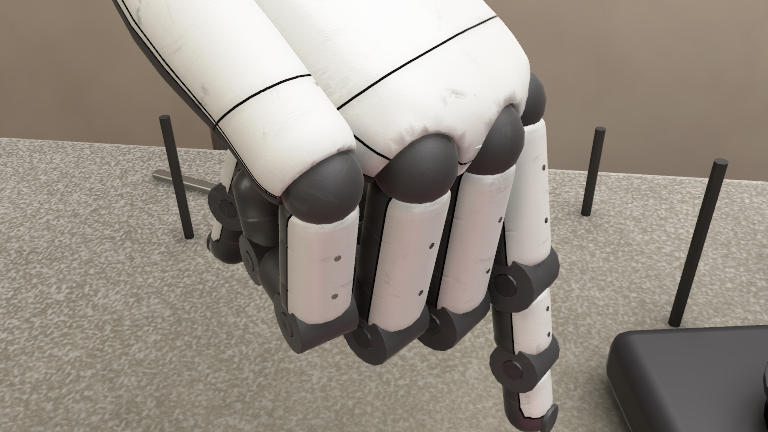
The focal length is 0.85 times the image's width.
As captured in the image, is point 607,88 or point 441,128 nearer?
point 441,128

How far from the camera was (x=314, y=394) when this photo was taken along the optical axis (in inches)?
19.25

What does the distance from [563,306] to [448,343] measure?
36.6cm

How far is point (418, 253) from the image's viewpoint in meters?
0.189

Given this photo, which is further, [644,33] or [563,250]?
[644,33]

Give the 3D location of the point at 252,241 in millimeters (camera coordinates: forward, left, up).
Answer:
(211, 42, -8)

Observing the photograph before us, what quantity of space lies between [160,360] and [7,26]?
6.170 feet

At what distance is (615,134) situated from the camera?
6.150 feet

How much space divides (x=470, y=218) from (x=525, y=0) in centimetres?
165.2

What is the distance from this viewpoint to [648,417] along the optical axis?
16.38 inches

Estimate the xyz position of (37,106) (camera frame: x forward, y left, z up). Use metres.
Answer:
(2.122, 1.117, 0.353)

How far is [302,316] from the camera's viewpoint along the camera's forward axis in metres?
0.189

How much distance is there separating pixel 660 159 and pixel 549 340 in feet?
5.954

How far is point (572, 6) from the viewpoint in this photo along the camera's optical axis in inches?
67.22

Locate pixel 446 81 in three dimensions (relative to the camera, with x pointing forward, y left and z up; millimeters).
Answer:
(176, -17, 36)

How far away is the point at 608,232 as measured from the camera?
66.4 cm

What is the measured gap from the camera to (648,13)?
1688 millimetres

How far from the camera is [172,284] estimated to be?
1.979 feet

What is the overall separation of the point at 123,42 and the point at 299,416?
1774mm

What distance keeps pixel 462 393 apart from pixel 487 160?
0.333 meters

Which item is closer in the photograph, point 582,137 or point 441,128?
point 441,128

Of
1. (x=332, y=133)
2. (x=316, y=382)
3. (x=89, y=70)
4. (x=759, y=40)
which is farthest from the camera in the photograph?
(x=89, y=70)

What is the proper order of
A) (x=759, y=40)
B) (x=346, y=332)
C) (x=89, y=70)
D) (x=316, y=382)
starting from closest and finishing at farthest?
(x=346, y=332) < (x=316, y=382) < (x=759, y=40) < (x=89, y=70)
